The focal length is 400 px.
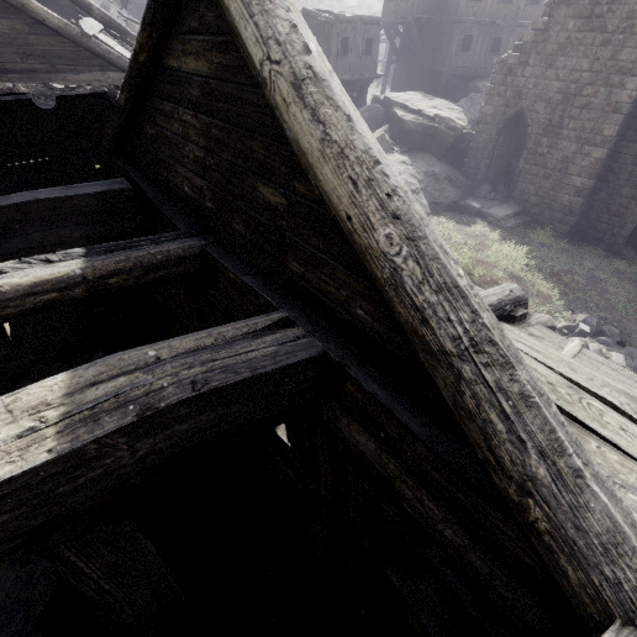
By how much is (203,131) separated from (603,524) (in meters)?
4.11

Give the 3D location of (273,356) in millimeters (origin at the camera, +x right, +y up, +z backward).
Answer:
(-314, -261, -2622)

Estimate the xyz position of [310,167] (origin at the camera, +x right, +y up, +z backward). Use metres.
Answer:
(-0.06, 0.89, -2.40)

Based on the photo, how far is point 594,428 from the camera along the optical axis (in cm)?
274

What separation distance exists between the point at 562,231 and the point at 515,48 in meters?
8.42

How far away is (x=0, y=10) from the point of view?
924 centimetres

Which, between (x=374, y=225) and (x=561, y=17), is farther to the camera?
(x=561, y=17)

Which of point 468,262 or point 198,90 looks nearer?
point 198,90

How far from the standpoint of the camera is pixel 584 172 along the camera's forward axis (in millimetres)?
18587

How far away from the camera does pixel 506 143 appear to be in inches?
844

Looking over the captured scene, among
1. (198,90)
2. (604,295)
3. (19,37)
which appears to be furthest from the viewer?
(604,295)

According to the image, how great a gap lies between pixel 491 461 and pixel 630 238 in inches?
999

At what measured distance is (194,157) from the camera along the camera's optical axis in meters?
4.14

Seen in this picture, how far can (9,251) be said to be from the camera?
4780 mm

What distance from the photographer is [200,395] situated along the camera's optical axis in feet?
7.49

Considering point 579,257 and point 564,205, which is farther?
point 564,205

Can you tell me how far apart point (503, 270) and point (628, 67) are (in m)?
9.45

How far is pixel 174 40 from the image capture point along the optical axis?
152 inches

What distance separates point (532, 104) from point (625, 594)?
73.1ft

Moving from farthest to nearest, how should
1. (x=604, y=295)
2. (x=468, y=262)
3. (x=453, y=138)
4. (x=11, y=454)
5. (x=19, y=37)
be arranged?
(x=453, y=138) → (x=604, y=295) → (x=468, y=262) → (x=19, y=37) → (x=11, y=454)

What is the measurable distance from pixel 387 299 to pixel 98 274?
113 inches

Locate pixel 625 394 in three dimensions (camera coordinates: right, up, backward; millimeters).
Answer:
(2329, -597, -3205)

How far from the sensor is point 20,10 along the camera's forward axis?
9310 millimetres
